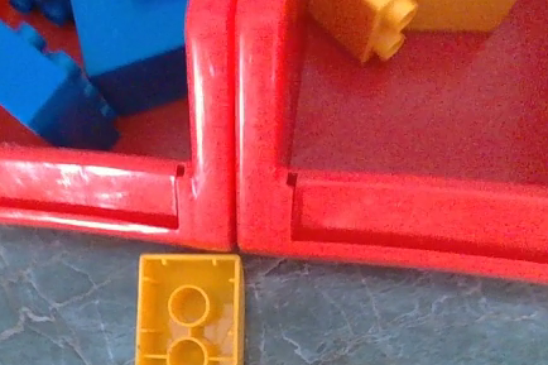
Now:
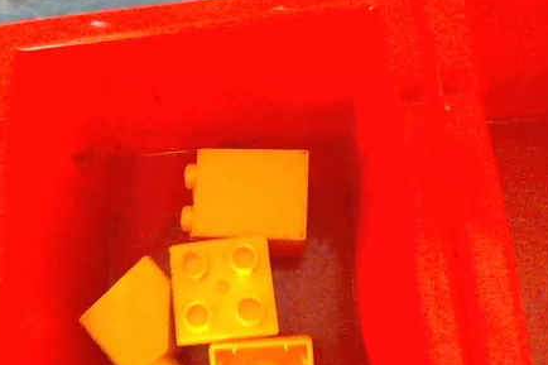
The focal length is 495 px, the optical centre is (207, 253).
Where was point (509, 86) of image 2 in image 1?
out of view
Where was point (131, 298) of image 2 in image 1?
out of view
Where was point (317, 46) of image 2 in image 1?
out of view
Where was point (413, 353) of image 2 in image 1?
out of view
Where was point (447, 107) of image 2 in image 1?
out of view
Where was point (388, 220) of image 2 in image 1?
out of view
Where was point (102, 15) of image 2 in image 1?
out of view
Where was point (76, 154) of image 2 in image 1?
out of view
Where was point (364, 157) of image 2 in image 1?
out of view
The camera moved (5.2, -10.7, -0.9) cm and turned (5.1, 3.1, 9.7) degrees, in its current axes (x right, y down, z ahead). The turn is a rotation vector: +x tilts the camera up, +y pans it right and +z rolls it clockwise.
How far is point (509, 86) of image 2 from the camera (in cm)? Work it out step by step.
Match in image 1: out of view, so can't triangulate
Depth by eye ≈ 16.6 cm
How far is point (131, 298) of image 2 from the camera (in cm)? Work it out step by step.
Match in image 1: out of view, so can't triangulate
Depth by eye ≈ 16.4 cm
